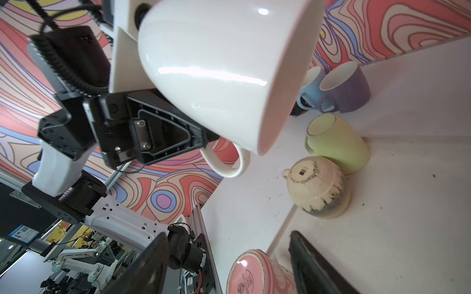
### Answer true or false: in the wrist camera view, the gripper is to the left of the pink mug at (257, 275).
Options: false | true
true

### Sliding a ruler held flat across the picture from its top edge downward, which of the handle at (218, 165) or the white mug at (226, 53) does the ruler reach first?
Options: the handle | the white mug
the white mug

